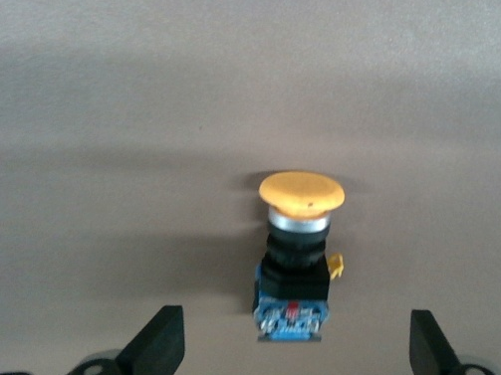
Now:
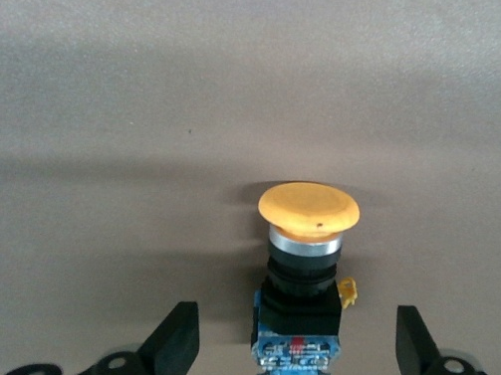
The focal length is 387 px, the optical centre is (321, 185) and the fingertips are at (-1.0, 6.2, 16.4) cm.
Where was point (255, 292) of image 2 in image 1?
[256, 267]
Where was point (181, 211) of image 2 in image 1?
[192, 197]
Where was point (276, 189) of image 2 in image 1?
[274, 176]
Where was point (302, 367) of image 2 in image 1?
[296, 330]
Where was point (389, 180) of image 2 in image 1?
[371, 170]
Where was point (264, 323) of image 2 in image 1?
[264, 291]
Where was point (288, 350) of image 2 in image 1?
[285, 314]
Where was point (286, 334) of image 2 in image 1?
[283, 299]
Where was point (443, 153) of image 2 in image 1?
[418, 147]
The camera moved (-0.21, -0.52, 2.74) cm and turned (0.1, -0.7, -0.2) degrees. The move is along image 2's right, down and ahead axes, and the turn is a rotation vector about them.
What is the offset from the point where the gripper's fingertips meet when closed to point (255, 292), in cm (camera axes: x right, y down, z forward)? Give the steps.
Match in image 1: (256, 267)
Lens distortion: small
Without the rotation = (256, 267) rotated by (-0.1, 0.7, 0.2) degrees = (261, 267)
Shift in y = 267 - 292 = -25 px
Pixels from centre = 267 - 185 = 82 px
Depth = (focal length * move down - pixels from centre * move ahead) / shift = (387 * (-0.52) - 82 * 2.74) / (-25) = (-201.24 - 224.68) / (-25) = -425.92 / (-25) = 17.0 cm
Right of the camera = (x - centre x) * depth / focal length = (255 - 321) * 17.0 / 387 = -2.9 cm
Down from the camera = (y - centre y) * depth / focal length = (292 - 185) * 17.0 / 387 = 4.7 cm
Offset = (right, down, depth) - fingertips = (-2.9, 4.7, 17.0) - (-1.0, 6.2, 16.4) = (-1.9, -1.5, 0.6) cm
Between the fingers? maybe
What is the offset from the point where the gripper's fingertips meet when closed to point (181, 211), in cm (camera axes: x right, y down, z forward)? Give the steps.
Match in image 1: (192, 197)
Lens distortion: small
Without the rotation = (192, 197) rotated by (-0.1, 0.7, 0.2) degrees = (197, 197)
Shift in x = 197 - 181 = 16 px
Pixels from centre = 197 - 321 = -124 px
Depth = (focal length * move right - pixels from centre * move ahead) / shift = (387 * (-0.21) - (-124) * 2.74) / 16 = (-81.27 - (-339.76)) / 16 = 258.49 / 16 = 16.2 cm
Right of the camera = (x - centre x) * depth / focal length = (181 - 321) * 16.2 / 387 = -5.9 cm
Down from the camera = (y - centre y) * depth / focal length = (211 - 185) * 16.2 / 387 = 1.1 cm
Offset = (right, down, depth) - fingertips = (-5.9, 1.1, 16.2) - (-1.0, 6.2, 16.4) = (-4.9, -5.1, -0.2) cm
Between the fingers? no
